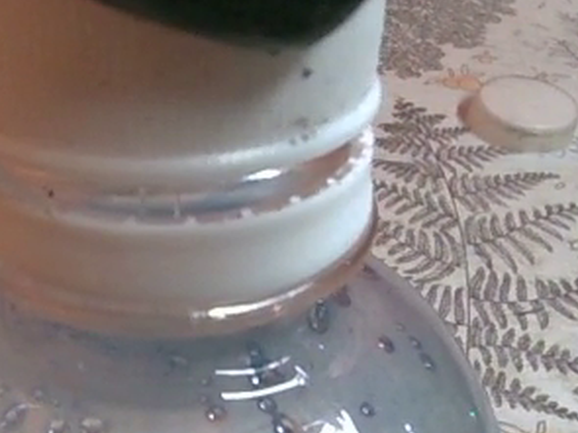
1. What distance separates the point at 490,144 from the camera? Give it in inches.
About 12.4 in from the camera.
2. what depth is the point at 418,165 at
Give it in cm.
It's about 30.0 cm away.
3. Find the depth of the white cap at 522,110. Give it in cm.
Roughly 31.5 cm from the viewpoint.
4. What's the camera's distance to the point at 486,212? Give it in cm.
28.3 cm, roughly.
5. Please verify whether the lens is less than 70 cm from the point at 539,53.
yes
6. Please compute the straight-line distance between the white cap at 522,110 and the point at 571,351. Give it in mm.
~111 mm
